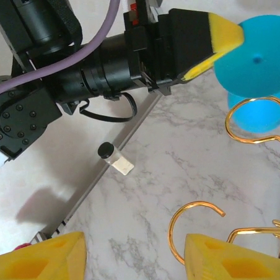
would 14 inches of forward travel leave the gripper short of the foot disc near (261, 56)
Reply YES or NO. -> NO
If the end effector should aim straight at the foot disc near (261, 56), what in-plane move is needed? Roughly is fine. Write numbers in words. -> right by four inches / up by two inches
